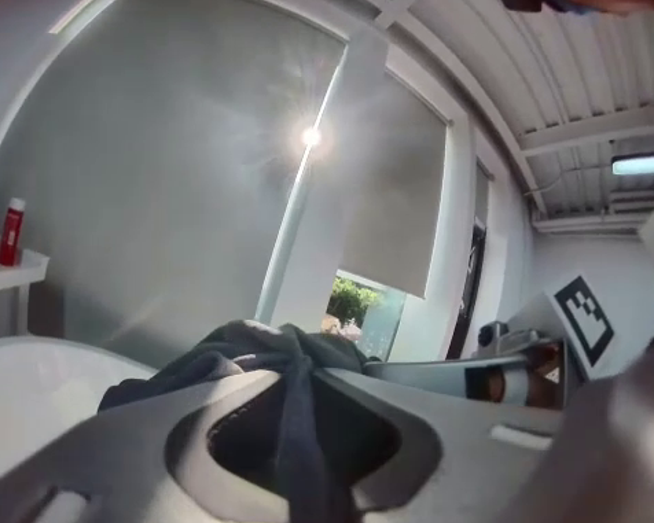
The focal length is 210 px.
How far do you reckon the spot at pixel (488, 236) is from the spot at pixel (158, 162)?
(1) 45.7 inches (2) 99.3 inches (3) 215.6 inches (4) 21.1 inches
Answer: (2) 99.3 inches
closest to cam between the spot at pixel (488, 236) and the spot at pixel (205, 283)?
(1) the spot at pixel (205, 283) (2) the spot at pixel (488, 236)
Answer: (1) the spot at pixel (205, 283)
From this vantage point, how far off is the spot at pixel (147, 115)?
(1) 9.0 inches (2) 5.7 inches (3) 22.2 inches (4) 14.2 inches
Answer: (3) 22.2 inches
